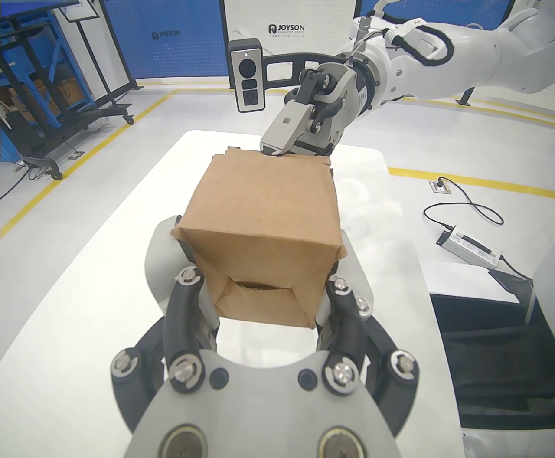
Operator: I'm wondering whether the carton at (264, 209) is less wide than 5 inches. Reply YES or NO.
Robot: YES
